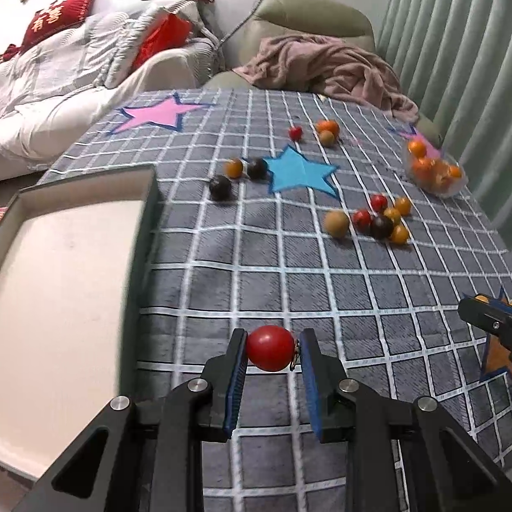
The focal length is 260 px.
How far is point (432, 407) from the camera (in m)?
0.06
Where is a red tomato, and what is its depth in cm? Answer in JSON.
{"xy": [270, 347], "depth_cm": 10.8}
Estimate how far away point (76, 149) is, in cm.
30.9
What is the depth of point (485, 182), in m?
0.62
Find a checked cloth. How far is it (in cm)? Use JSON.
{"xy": [313, 277], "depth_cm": 22.2}
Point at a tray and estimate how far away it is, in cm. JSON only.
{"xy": [146, 235], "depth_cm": 20.7}
